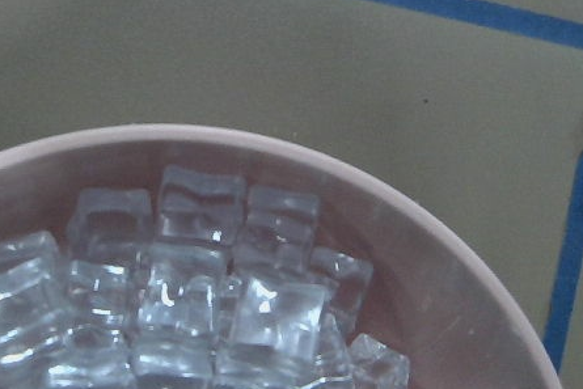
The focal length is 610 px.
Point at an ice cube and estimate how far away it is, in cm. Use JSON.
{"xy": [201, 206], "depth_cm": 17.6}
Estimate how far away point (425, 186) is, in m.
0.238
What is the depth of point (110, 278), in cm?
18.1
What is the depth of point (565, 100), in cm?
24.3
